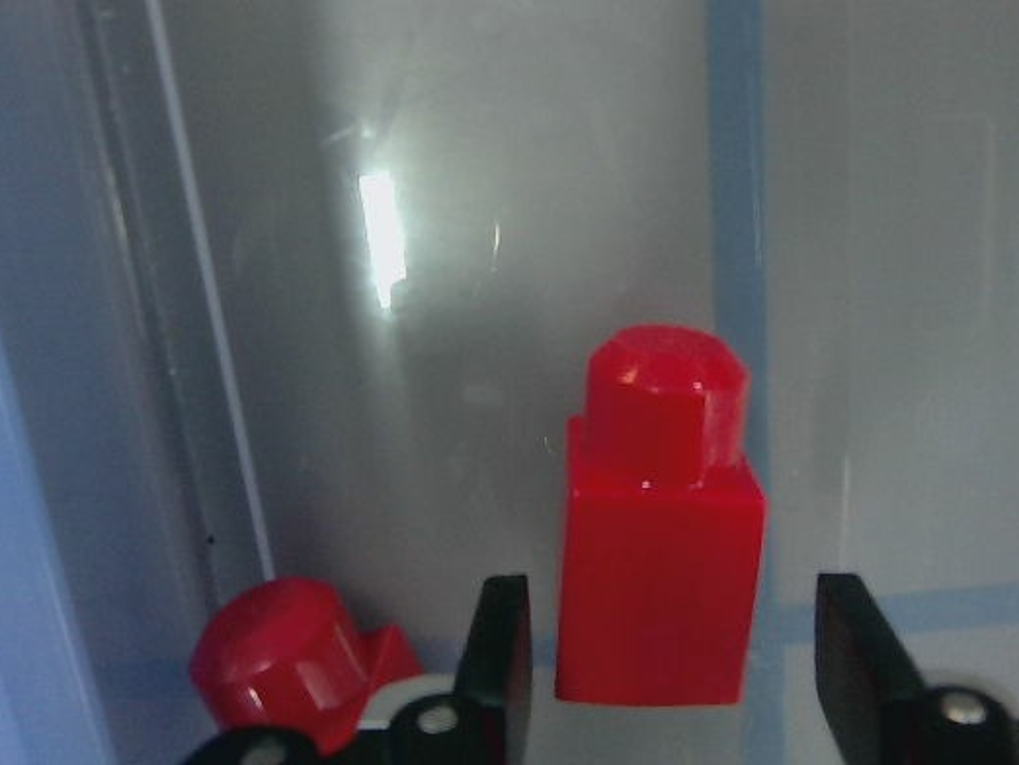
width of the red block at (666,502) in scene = 3.0 cm
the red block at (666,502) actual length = 6.0 cm
